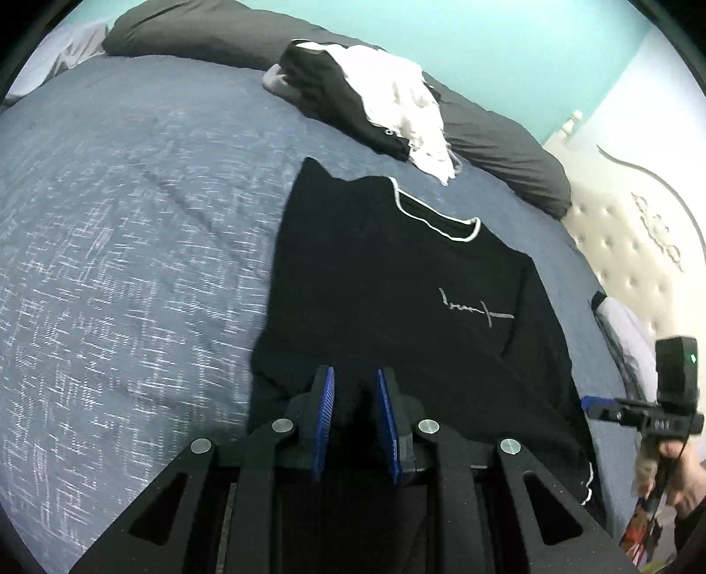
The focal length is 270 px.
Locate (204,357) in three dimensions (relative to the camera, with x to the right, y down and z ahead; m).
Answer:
(-0.082, 0.031, 0.133)

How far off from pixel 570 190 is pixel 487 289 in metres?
1.08

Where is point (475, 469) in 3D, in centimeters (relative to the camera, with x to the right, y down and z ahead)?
(3.5, 4.7, 6.1)

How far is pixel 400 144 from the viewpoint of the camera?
0.44 metres

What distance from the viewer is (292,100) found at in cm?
39.9

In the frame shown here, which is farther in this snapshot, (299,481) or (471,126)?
(471,126)

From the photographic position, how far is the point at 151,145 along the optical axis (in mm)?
193

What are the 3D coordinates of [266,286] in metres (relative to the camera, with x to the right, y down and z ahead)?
(-0.059, -0.011, 0.178)

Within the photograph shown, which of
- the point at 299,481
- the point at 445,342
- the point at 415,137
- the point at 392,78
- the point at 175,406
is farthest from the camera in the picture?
the point at 415,137

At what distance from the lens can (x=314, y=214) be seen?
22.9cm

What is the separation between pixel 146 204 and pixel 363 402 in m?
0.22

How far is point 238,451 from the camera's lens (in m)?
0.07

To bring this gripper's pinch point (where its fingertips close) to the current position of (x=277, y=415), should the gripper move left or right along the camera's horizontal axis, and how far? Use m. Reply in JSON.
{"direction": "left", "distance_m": 0.041}

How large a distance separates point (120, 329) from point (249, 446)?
4.43 inches

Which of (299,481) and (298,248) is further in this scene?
(298,248)

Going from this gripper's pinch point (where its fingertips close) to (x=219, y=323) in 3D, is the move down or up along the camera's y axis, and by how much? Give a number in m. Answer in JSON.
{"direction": "up", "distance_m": 0.022}

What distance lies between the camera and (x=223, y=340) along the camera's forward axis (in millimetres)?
144

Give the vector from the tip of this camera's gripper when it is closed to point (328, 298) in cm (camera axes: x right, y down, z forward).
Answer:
(-1.8, -3.7, 5.8)

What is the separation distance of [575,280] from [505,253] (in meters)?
0.49

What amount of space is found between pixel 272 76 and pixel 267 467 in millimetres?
620

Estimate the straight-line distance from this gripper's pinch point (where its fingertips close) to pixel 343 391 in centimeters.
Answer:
3.1

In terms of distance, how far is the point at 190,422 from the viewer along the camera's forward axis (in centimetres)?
11.2

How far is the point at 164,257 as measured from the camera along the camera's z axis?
0.481 ft

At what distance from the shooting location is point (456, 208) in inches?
17.54

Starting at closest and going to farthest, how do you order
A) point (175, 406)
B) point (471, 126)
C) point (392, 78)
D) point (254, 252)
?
point (175, 406) < point (254, 252) < point (392, 78) < point (471, 126)

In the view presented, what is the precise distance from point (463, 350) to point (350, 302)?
0.354ft

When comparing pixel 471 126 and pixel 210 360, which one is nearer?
pixel 210 360
